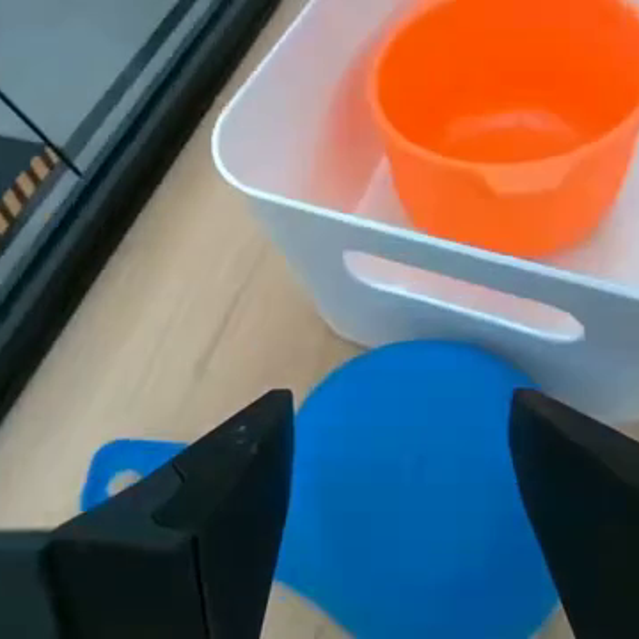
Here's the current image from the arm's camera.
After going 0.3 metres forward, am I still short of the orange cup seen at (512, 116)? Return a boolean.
False
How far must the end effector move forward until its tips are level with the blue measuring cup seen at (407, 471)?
It's 1.4 centimetres.
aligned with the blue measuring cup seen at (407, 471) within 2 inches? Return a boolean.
True
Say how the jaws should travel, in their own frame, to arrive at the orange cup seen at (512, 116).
It's 5.0 centimetres to the right, 5.6 centimetres up and 12.9 centimetres forward in the gripper's frame.
